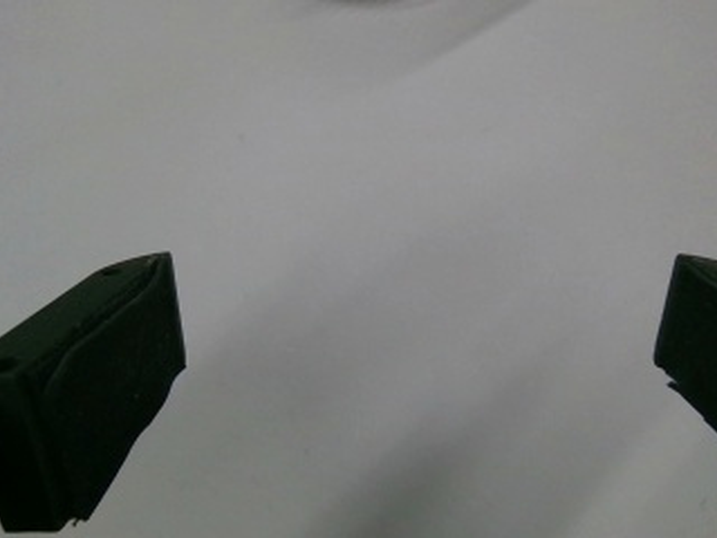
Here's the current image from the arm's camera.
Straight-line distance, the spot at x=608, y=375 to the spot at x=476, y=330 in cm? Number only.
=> 4.7
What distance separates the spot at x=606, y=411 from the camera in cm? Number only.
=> 15.4
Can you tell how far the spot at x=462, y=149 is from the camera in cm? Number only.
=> 21.5
